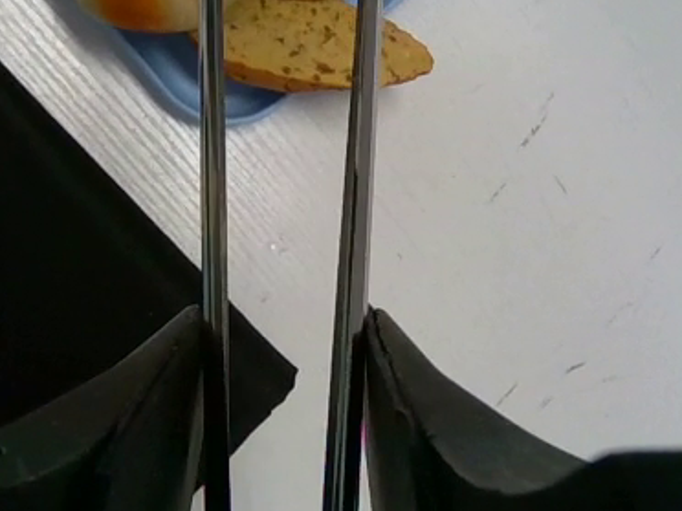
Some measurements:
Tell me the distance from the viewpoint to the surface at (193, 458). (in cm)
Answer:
I'd estimate 12.9 centimetres.
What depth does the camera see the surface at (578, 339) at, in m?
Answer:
I'd say 0.388 metres.
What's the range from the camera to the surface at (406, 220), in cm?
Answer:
Maybe 34.2 centimetres.
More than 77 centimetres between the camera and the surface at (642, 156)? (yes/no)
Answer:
no
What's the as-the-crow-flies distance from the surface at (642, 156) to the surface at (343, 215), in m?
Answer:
Roughly 0.179 metres.
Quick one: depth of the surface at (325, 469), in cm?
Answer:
Roughly 32.8 centimetres.
